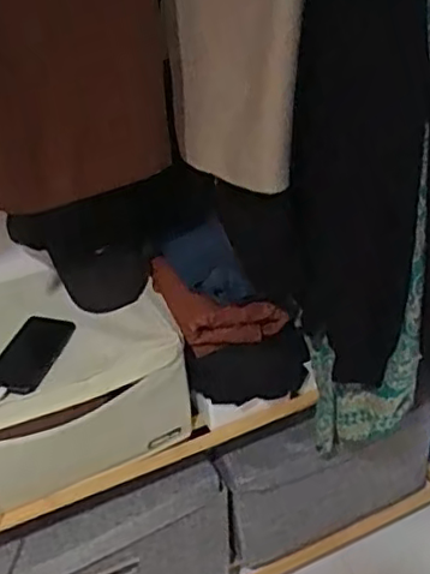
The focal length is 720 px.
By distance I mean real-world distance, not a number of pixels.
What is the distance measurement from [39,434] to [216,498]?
0.379 metres

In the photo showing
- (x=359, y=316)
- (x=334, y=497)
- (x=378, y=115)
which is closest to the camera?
(x=378, y=115)

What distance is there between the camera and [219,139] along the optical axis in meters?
0.977

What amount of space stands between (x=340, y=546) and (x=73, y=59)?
42.50 inches

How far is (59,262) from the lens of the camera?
4.034ft

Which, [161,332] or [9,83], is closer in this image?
[9,83]

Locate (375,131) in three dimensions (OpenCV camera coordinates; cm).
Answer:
(20.7, -20.0, 92.1)

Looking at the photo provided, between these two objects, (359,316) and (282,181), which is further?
(359,316)

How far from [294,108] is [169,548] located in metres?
0.758

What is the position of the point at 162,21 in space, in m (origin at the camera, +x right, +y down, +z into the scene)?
(-0.071, -0.359, 0.957)

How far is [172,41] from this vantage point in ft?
3.144

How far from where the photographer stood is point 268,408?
3.873 ft

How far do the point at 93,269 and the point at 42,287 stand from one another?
0.092 metres

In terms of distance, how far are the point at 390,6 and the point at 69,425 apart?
0.663m

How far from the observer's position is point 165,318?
43.11 inches

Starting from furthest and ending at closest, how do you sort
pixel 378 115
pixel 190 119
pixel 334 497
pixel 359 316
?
pixel 334 497 → pixel 359 316 → pixel 190 119 → pixel 378 115

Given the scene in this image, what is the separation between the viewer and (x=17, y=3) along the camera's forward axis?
0.714 meters

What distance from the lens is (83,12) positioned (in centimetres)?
84.4

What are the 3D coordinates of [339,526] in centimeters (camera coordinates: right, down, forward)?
(24.7, 47.5, 144.9)

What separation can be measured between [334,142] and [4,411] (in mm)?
566

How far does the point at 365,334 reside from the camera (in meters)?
1.118

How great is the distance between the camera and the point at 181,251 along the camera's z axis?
1.171m

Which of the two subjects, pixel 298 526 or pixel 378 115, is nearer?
pixel 378 115
